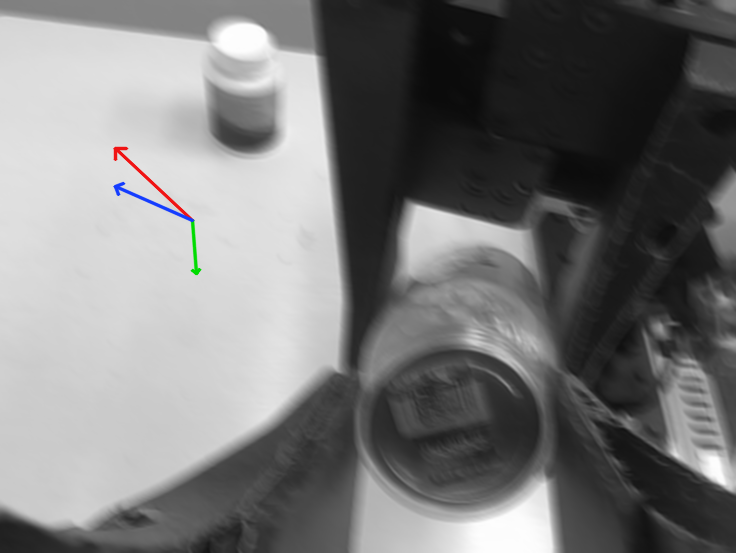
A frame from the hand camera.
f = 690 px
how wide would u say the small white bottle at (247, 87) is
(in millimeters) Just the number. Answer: 47
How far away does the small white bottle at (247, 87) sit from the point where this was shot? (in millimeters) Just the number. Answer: 468
